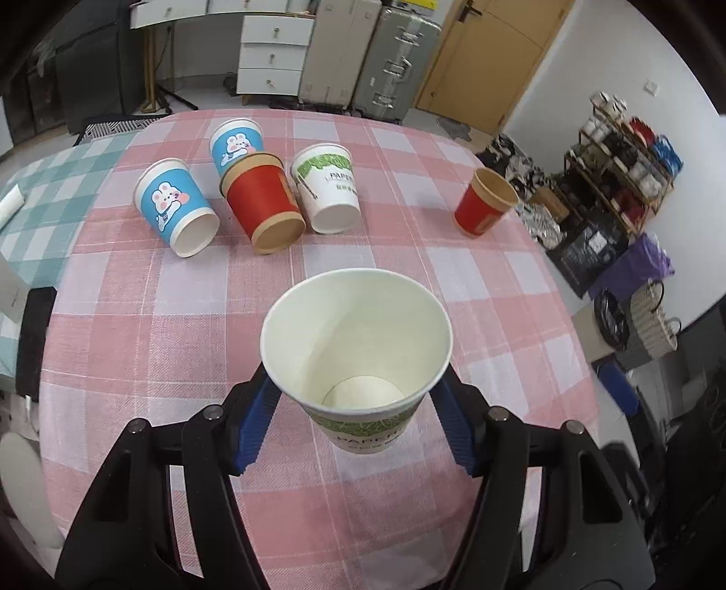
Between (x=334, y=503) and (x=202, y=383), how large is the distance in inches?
5.57

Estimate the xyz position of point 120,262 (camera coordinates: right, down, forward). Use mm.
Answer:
(-248, -24, 216)

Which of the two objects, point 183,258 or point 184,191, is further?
point 183,258

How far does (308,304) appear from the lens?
0.11 metres

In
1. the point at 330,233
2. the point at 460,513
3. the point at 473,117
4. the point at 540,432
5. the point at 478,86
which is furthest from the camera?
the point at 473,117

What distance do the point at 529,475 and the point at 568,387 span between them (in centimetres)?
14.5

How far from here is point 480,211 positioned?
13.03 inches

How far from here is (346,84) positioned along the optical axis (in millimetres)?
1248

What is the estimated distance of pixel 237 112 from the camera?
41.1 centimetres

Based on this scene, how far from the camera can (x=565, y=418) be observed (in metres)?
0.26

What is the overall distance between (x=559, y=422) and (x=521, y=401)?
8.2 cm

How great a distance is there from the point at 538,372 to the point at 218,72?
2218mm

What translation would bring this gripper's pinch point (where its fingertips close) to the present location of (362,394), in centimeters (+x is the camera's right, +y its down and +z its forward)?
(0.4, 2.0, 0.3)

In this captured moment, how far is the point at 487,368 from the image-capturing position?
0.27 metres

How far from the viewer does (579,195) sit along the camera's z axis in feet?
4.23

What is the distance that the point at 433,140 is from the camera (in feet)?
1.74

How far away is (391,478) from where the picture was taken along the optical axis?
7.44 inches

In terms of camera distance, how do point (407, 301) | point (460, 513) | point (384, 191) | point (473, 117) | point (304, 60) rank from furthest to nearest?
point (473, 117), point (304, 60), point (384, 191), point (460, 513), point (407, 301)

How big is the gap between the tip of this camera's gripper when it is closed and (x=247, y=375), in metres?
0.12

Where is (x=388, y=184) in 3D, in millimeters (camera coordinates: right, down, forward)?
(48, -148, 388)

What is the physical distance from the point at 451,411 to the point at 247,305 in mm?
203

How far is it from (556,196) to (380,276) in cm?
192.7

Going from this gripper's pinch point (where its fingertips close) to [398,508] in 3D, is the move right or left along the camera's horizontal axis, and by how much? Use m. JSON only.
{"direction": "right", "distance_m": 0.036}

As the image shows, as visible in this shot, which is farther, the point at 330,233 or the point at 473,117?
the point at 473,117

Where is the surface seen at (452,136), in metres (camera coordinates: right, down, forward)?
(0.721, -1.111, 1.786)

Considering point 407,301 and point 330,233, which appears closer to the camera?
point 407,301

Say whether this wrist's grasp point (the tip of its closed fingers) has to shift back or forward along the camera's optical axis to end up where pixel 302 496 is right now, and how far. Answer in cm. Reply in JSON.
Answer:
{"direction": "forward", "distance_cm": 3.4}
